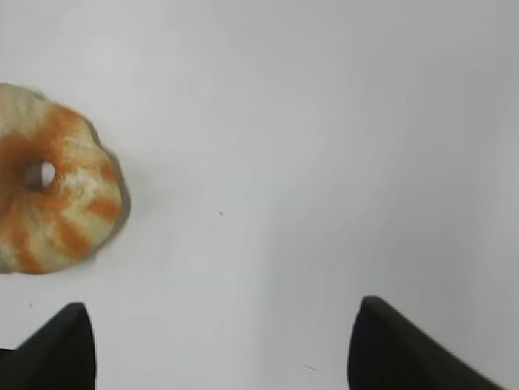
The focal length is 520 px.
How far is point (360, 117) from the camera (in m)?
0.291
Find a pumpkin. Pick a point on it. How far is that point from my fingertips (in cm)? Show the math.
Where the fingertips would meet: at (224, 343), depth ~ 12.1 cm
Pumpkin: at (18, 180), depth ~ 28.4 cm
Forward = object depth - fingertip depth = 28.4 - 12.1 = 16.3 cm
Right of the fingertips ~ -11.4 cm
Down from the fingertips ~ -5.5 cm
Total distance = sqrt(forward**2 + right**2 + down**2) = sqrt(16.3**2 + (-11.4)**2 + (-5.5)**2) = 20.6 cm
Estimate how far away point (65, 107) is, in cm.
29.5
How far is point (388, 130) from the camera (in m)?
0.292
